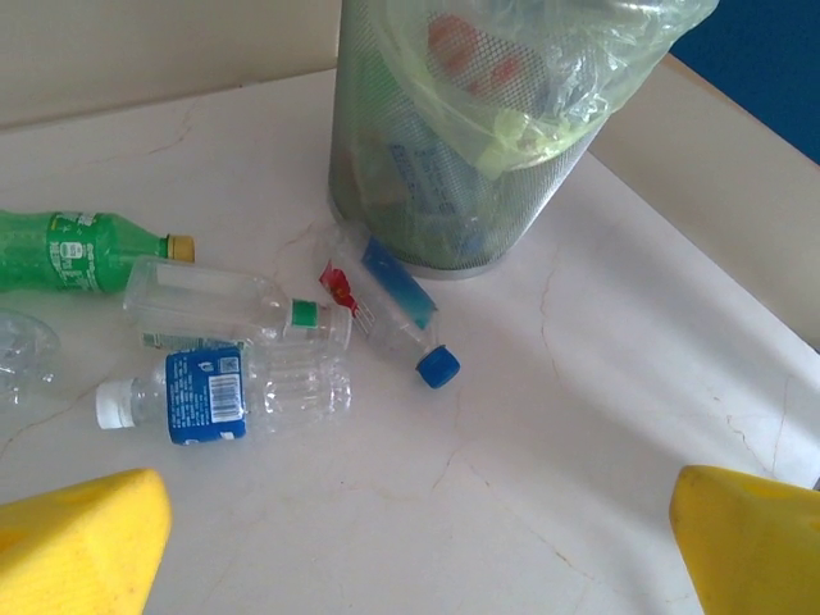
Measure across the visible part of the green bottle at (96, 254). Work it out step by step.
Actual size ≈ 5.8 cm
Edge pixels: (96, 291), (97, 213)
Size in pixels = √((97 − 96)² + (291 − 213)²) = 78 px
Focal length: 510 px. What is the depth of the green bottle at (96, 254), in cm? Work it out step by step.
Distance = focal length × actual size ÷ size in pixels = 510 × 5.8 ÷ 78 = 37.9 cm
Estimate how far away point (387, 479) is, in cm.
37.5
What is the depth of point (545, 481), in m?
0.41
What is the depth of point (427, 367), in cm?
39.9
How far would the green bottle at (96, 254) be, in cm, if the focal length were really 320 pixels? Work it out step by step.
Distance = focal length × actual size ÷ size in pixels = 320 × 5.8 ÷ 78 = 23.8 cm
